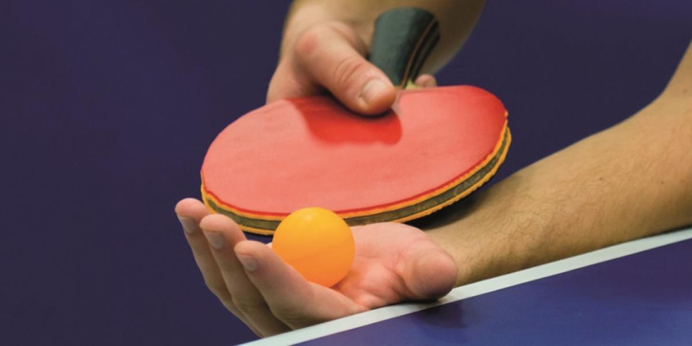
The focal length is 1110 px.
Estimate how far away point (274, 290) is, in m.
0.47
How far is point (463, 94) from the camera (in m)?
0.65
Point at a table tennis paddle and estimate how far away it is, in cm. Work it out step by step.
Location: (360, 145)
Edge pixels: (203, 189), (501, 106)
Span in pixels = √((501 - 203)² + (189 - 106)²) = 309 px
Real span ≈ 17.0 cm
Depth = focal length × real span / span in pixels = 1110 × 17.0 / 309 = 61.1 cm
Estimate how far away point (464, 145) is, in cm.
60.0
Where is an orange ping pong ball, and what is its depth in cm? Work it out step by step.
Location: (315, 245)
Edge pixels: (282, 221), (349, 269)
Span in pixels = √((349 - 282)² + (269 - 221)²) = 82 px
Real span ≈ 3.8 cm
Depth = focal length × real span / span in pixels = 1110 × 3.8 / 82 = 51.4 cm
